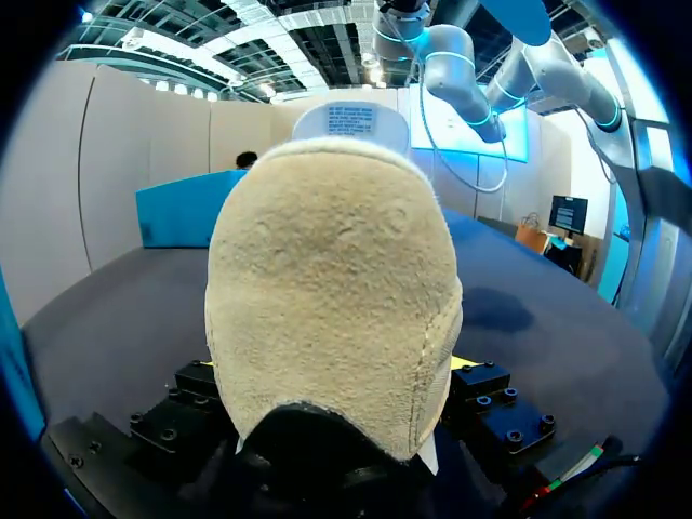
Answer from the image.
Looking through the camera, the spot at (193,313) is about 0.2 m away.
Looking through the camera, the spot at (177,122) is about 1.4 m away.
Looking through the camera, the spot at (266,112) is about 2.2 m away.
Looking through the camera, the spot at (495,132) is about 0.4 m away.
Looking through the camera, the spot at (372,82) is about 4.6 m away.
Looking through the camera, the spot at (230,140) is about 2.0 m away.
